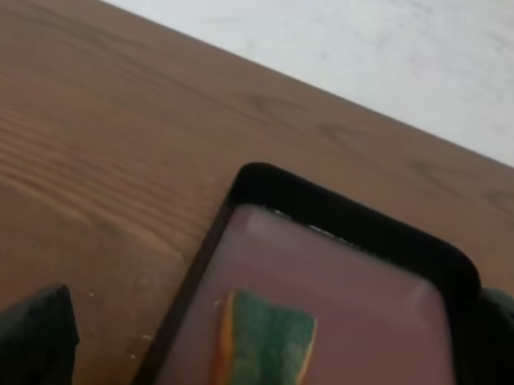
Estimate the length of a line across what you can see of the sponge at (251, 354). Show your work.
Actual size ≈ 4.5 cm
Edge pixels: (220, 349), (305, 365)
Size in the image = √((305 − 220)² + (365 − 349)²) = 86 px
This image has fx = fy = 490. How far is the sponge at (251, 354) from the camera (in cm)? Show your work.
Distance from the camera = focal length × actual size / size in the image = 490 × 4.5 / 86 = 25.6 cm
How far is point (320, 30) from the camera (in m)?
0.584
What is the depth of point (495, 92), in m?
0.593
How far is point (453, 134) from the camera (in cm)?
62.6
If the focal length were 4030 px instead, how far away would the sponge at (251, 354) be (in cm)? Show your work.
Distance from the camera = focal length × actual size / size in the image = 4030 × 4.5 / 86 = 210.9 cm
